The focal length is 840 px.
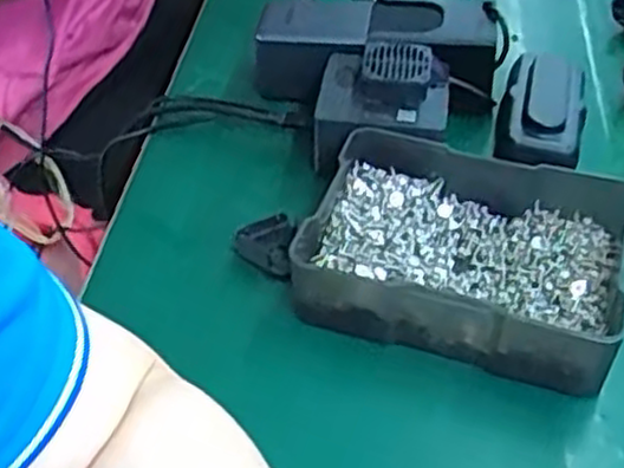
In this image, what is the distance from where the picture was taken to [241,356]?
438 mm

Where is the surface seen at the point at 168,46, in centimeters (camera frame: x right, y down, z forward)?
(-14.9, -19.5, 87.5)

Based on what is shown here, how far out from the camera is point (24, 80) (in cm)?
76.1

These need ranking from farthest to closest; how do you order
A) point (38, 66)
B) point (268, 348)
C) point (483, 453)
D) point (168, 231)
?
point (38, 66) → point (168, 231) → point (268, 348) → point (483, 453)

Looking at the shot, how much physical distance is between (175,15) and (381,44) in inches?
17.61

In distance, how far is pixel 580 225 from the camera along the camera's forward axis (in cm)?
46.4

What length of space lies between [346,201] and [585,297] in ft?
0.443

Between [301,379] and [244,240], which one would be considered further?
[244,240]

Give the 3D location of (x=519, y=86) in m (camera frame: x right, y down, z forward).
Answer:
(0.136, -0.097, 0.551)

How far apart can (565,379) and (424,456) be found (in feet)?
0.256

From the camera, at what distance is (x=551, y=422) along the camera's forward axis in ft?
1.289

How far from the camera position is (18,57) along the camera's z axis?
752mm

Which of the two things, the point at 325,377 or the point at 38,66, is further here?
the point at 38,66

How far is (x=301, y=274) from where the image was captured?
1.358ft

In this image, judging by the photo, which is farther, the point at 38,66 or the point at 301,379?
the point at 38,66

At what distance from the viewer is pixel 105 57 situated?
80.5 cm

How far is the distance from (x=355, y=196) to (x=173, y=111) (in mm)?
159

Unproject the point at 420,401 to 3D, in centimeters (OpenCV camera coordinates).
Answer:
(5.2, 8.0, 40.3)

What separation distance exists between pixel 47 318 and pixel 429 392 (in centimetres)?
20.4

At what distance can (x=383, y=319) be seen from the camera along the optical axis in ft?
1.358

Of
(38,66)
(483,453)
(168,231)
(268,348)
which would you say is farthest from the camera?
(38,66)

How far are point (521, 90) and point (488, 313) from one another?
0.218 meters

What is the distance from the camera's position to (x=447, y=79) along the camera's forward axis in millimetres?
523
